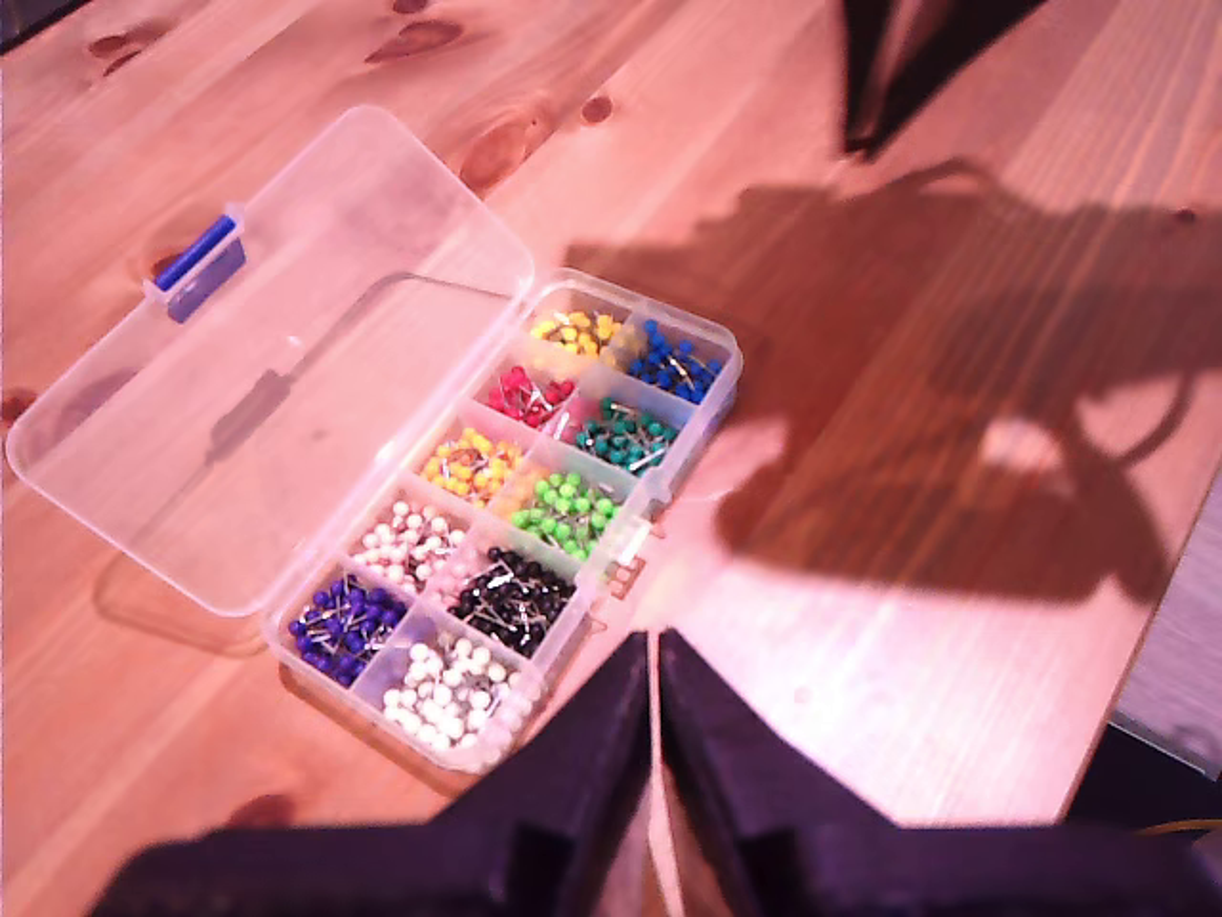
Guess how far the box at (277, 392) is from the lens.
Approximately 25.5 centimeters.
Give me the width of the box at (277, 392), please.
I'd put it at 12.5 centimeters.
